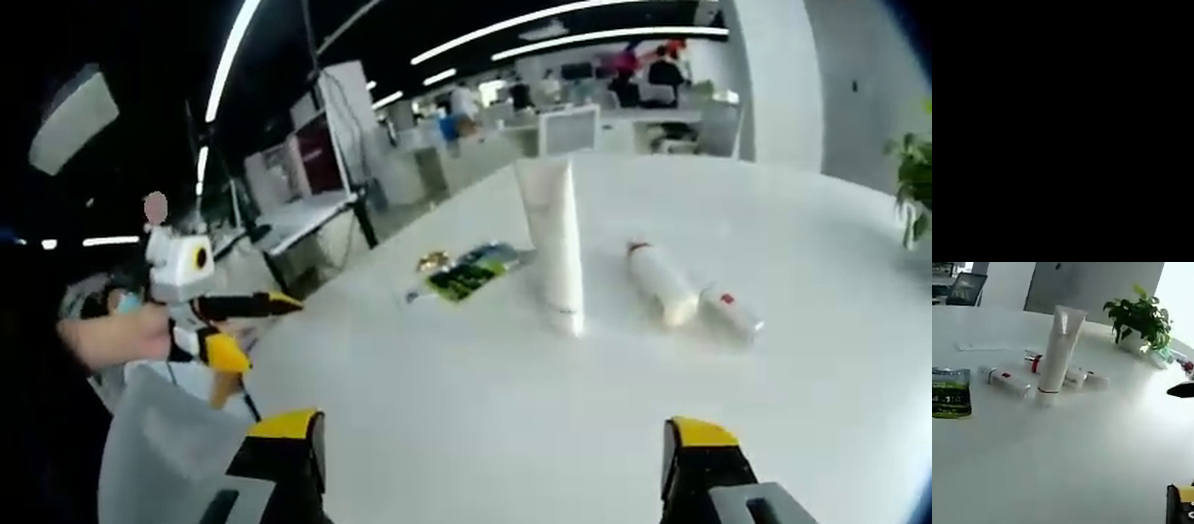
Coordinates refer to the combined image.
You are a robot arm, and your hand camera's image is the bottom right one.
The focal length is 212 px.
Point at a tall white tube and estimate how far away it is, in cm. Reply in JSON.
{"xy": [1058, 348], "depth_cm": 34.4}
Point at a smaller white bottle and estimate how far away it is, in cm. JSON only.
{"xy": [1005, 380], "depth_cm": 39.7}
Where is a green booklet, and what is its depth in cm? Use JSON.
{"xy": [937, 392], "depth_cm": 34.5}
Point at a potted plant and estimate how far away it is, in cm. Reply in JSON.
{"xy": [1139, 320], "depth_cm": 94.3}
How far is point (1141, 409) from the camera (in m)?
0.497
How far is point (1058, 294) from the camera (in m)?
3.208
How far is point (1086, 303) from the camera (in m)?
2.921
